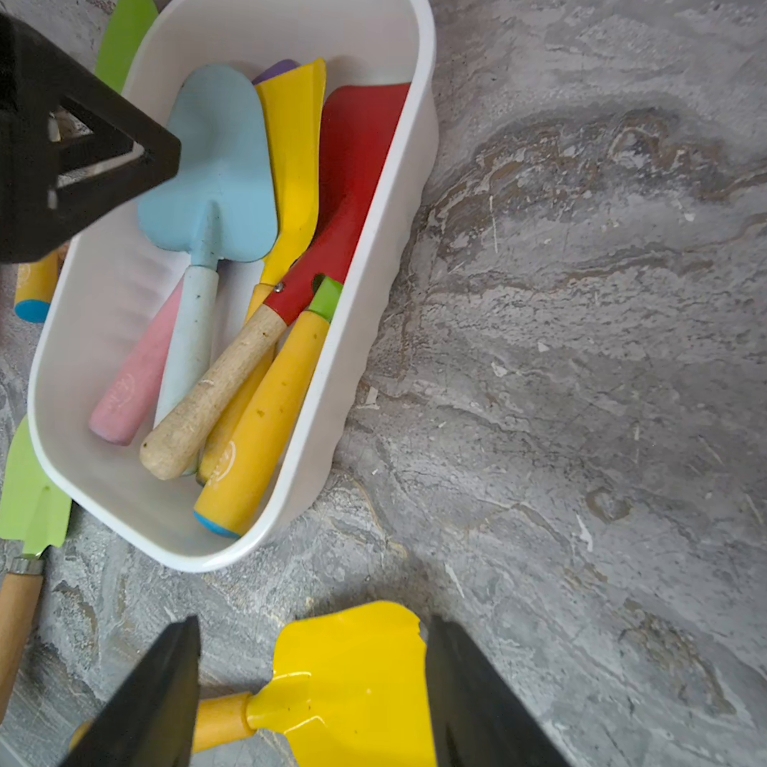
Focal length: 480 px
> Would tapping the pale blue shovel from the left move it closer to the middle of the image?
yes
> If I flick the pale blue shovel sideways toward whichever left-or-right border of the image is closest, does it go right or left?
left
> If a banner gradually covered the image from the bottom up, which of the yellow blade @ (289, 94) or the pale blue shovel would be hidden first?
the pale blue shovel
